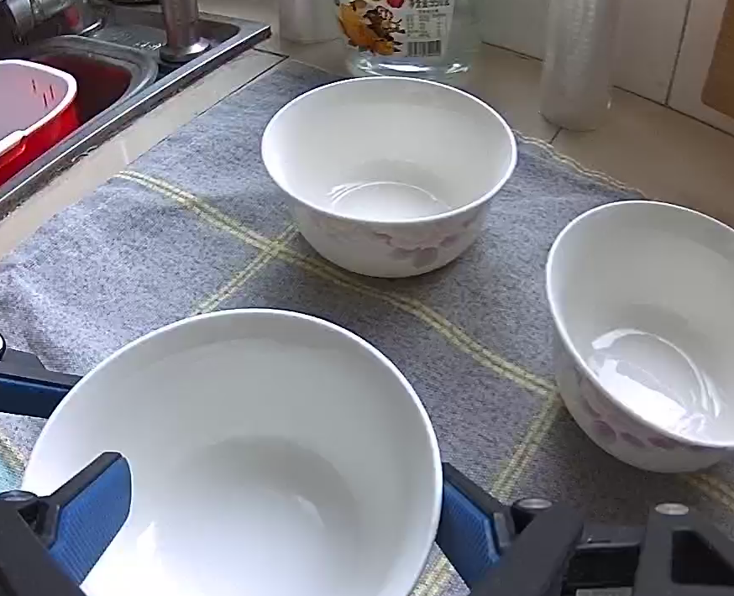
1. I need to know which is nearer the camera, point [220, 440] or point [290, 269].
point [220, 440]
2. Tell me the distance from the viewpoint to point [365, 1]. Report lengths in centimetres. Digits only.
35.6
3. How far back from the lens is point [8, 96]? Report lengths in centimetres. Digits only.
46.3
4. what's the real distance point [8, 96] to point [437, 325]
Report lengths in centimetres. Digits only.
43.8
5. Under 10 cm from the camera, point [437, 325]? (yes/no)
no
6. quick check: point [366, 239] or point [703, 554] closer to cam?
point [703, 554]
